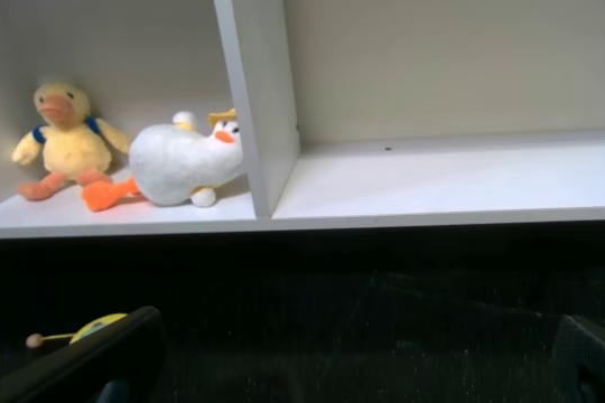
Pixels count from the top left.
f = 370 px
Question: To group a napkin with the yellow plush duck at (61, 141), which side of the photo, right or left, should it be placed on?
Answer: left

Question: Which vertical rule-of-thirds line is the yellow plush duck at (61, 141) nearer to: right or left?
Answer: left

Question: In the camera's view, which way, left or right, should the white plush duck at (185, 162) be pushed to move it toward the gripper?
Answer: right

